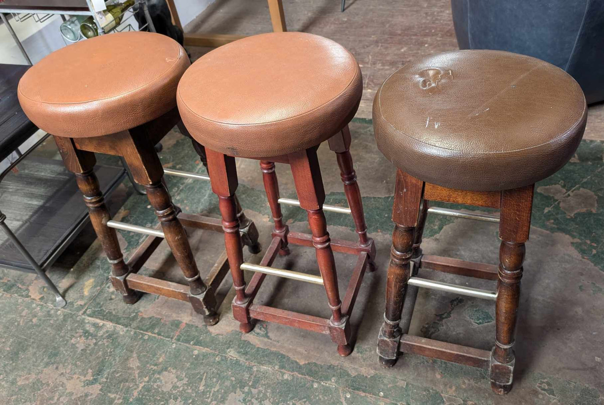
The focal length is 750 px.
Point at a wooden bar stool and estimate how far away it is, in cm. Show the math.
Location: (472, 166)
Edges: (438, 357), (491, 52)
Apparent span = √((491 − 438)² + (357 − 52)²) = 310 px
Actual span ≈ 62.6 cm
Depth = focal length × actual span / apparent span = 750 × 62.6 / 310 = 151.5 cm
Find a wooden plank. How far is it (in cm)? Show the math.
Location: (446, 350)
Edges: (401, 342), (489, 360)
Apparent span = √((489 − 401)² + (360 − 342)²) = 90 px
Actual span ≈ 22.2 cm
Depth = focal length × actual span / apparent span = 750 × 22.2 / 90 = 185.0 cm
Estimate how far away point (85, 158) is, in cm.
188.7
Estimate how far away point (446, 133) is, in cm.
143.2
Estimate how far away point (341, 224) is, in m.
2.370
